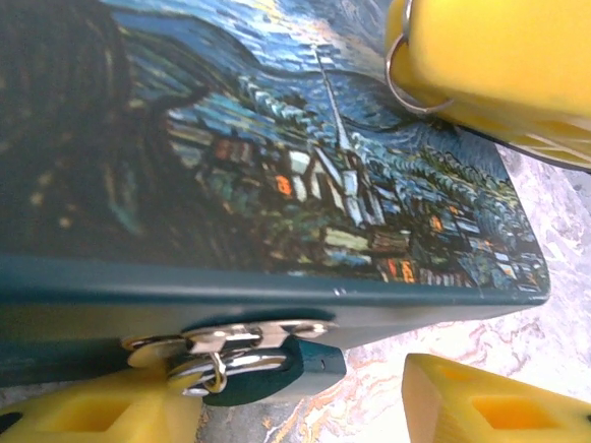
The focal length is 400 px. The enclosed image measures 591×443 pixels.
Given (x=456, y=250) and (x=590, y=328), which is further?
(x=590, y=328)

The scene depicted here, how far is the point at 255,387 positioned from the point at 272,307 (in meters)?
0.036

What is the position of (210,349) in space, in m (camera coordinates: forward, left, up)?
(0.061, 0.013, -0.020)

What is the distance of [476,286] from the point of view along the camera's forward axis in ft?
0.257

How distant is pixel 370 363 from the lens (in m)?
0.153

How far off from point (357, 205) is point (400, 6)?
0.036m

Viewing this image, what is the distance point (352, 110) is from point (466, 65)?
2.0cm

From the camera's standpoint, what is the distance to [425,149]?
0.085 meters

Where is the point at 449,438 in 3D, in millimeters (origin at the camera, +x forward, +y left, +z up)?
(66, -26, -36)

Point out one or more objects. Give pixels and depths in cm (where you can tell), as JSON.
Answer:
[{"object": "tin box", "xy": [220, 135]}, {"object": "padlock", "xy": [272, 366], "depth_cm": 7.1}]

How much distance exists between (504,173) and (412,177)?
4.8 cm

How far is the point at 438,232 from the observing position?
0.076 m

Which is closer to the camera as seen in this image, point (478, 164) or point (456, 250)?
point (456, 250)

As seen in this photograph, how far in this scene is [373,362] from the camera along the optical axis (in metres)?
0.155

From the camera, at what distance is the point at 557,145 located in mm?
83

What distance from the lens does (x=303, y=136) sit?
0.210ft

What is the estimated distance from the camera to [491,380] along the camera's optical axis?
2.92 inches
